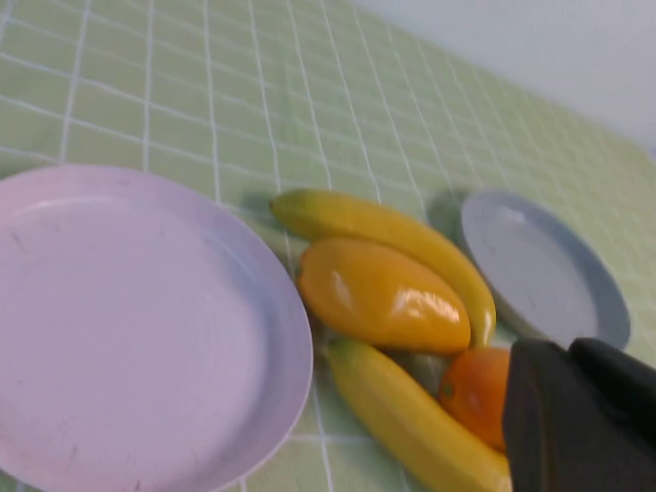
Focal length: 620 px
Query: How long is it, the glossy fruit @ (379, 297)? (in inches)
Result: approximately 4 inches
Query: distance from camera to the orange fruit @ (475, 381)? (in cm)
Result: approximately 35 centimeters
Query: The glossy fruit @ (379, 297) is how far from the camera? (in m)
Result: approximately 0.35 meters
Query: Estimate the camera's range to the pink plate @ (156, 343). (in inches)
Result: approximately 12 inches
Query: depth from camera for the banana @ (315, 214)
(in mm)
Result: approximately 400 millimeters
